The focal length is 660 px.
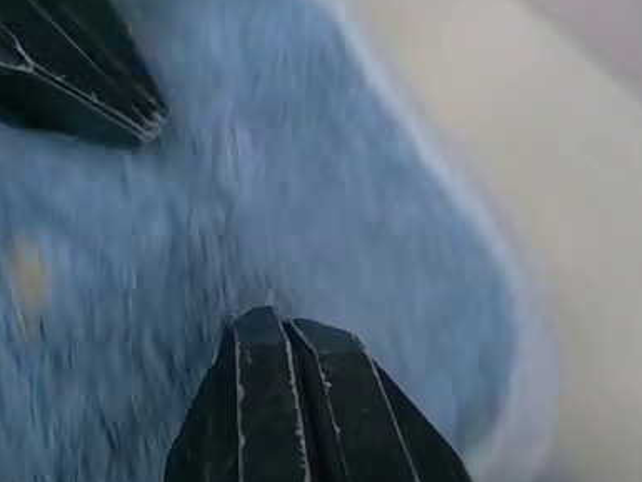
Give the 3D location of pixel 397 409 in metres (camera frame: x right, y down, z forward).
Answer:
(0.008, 0.018, 0.072)

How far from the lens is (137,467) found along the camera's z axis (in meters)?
0.084

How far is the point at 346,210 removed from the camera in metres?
0.114

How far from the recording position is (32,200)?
0.328 feet

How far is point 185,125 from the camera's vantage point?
113mm

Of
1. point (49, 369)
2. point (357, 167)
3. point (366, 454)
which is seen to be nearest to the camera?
point (366, 454)

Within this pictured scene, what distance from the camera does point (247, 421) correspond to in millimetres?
66

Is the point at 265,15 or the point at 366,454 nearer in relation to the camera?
the point at 366,454

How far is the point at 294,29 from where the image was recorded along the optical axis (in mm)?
128

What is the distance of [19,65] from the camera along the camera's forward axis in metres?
0.091

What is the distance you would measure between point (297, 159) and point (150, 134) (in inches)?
1.02

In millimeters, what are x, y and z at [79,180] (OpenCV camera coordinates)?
(-39, -10, 104)

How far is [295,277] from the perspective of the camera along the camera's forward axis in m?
0.110

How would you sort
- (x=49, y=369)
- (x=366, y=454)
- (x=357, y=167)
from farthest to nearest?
(x=357, y=167)
(x=49, y=369)
(x=366, y=454)

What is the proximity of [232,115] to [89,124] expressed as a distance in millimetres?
27

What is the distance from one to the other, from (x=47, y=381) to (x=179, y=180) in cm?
4.0

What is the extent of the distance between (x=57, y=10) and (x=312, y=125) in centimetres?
4.7

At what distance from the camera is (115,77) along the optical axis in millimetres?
98

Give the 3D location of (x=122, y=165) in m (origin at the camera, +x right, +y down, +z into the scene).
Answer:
(-0.033, -0.013, 0.107)

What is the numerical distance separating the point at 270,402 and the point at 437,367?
43mm

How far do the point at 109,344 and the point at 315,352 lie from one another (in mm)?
34
